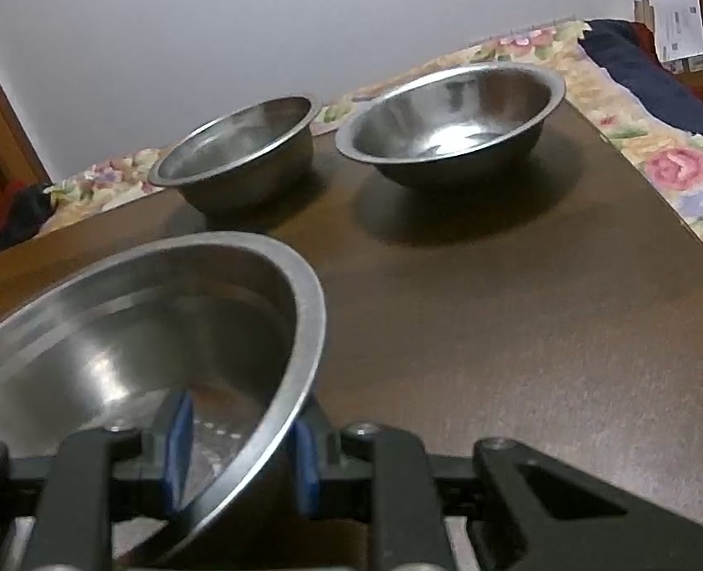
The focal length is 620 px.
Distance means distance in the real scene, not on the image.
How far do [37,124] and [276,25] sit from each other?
1.098 meters

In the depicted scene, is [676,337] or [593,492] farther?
[676,337]

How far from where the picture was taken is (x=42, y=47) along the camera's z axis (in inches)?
82.09

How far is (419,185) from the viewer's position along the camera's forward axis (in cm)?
31.8

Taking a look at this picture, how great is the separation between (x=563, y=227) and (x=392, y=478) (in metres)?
0.210

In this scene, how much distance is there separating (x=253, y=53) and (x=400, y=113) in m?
1.933

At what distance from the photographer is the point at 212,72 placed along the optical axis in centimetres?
215.8

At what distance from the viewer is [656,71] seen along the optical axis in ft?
3.545

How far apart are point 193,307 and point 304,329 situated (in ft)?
0.247

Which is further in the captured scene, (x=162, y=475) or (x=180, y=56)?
(x=180, y=56)

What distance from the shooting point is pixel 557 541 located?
2.66 inches

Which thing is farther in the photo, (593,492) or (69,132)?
(69,132)

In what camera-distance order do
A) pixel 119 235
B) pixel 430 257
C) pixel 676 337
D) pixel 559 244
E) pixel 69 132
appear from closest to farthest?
1. pixel 676 337
2. pixel 559 244
3. pixel 430 257
4. pixel 119 235
5. pixel 69 132

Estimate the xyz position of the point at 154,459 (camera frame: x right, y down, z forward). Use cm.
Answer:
(-3.2, 3.0, 9.7)

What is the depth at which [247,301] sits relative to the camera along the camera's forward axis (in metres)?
0.190

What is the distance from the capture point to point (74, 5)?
1.999 m

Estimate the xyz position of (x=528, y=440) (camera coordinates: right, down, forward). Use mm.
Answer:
(56, 48, 182)

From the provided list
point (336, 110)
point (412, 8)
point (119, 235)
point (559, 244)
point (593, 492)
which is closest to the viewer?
point (593, 492)

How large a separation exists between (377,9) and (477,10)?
0.362 meters

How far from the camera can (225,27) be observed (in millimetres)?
2066

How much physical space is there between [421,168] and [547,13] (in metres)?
2.073

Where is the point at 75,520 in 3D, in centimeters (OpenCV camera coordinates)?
(-3.3, 3.0, 6.7)

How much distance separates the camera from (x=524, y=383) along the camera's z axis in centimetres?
20.2
